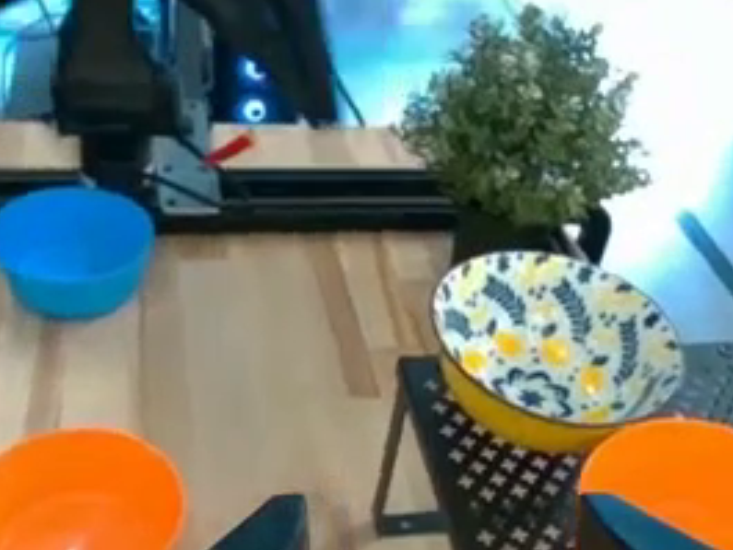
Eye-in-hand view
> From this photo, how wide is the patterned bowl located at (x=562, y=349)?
4.4 in wide.
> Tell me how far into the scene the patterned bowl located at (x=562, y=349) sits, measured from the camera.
It's 18.4 in away.
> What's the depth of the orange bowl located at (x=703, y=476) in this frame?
16.0 in or so.
